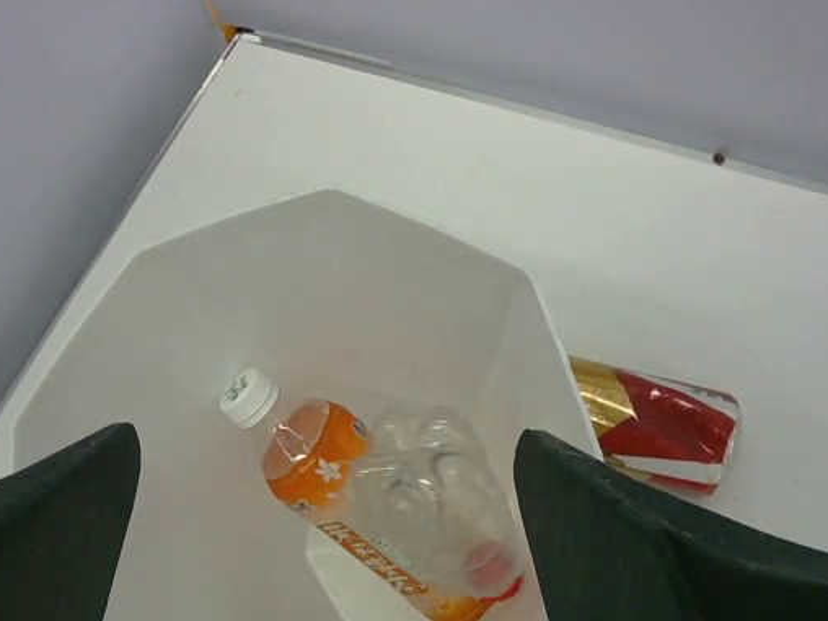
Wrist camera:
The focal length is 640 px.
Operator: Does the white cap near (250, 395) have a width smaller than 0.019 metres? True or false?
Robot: false
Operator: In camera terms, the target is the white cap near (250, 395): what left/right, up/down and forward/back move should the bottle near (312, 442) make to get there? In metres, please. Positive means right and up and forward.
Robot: -0.033, +0.026, -0.006
